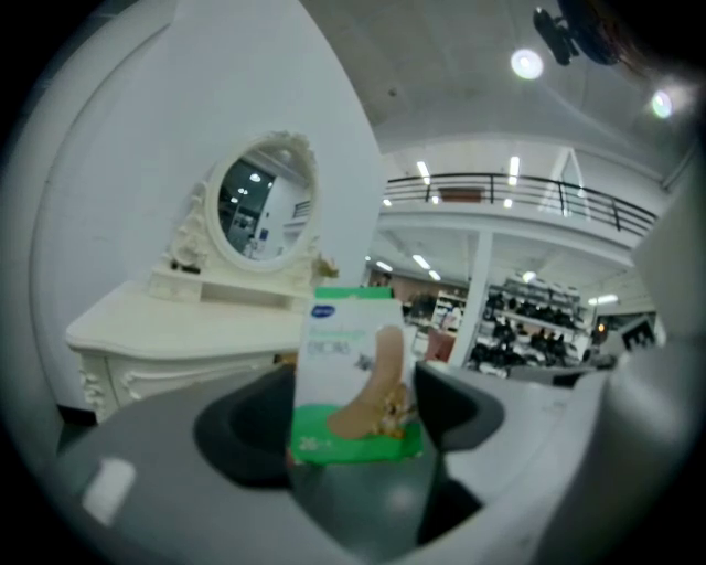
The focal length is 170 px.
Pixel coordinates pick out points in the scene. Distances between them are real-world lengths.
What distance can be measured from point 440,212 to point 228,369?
10.758 feet

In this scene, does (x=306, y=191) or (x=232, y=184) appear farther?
(x=306, y=191)

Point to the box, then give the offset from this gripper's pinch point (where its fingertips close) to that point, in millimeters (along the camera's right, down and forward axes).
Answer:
(355,376), offset (-7, -3, -26)

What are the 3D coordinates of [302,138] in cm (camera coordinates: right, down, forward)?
(-24.1, -70.2, 62.7)

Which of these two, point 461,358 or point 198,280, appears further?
point 461,358

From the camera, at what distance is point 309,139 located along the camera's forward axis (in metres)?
0.69

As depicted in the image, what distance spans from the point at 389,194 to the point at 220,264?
367.6cm

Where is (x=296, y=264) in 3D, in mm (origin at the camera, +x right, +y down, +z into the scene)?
(-290, -105, 816)

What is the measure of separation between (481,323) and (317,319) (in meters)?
2.94

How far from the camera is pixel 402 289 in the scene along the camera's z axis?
19.925ft

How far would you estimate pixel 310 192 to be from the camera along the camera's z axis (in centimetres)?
81.2

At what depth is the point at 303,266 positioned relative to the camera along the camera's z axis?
853mm

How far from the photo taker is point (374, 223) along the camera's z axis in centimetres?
133.9

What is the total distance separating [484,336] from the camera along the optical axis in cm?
211.4

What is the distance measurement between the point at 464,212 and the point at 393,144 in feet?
9.20

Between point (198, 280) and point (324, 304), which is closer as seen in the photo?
point (324, 304)

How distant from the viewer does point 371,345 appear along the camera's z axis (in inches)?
3.73

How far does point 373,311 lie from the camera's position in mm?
106
